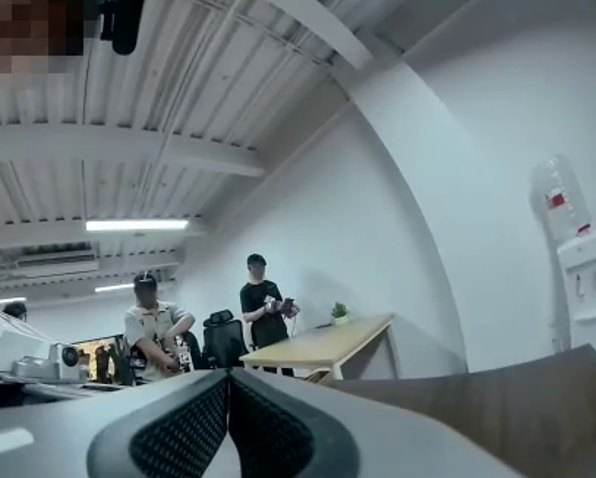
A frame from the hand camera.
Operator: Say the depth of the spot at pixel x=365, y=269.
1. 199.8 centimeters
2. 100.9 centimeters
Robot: 1. 199.8 centimeters
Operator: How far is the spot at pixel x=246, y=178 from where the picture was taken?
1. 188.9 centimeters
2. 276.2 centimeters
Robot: 2. 276.2 centimeters
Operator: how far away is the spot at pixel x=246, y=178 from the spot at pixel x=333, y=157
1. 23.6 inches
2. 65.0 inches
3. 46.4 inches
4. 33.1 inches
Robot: 3. 46.4 inches
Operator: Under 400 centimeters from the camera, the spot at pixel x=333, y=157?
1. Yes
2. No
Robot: 1. Yes
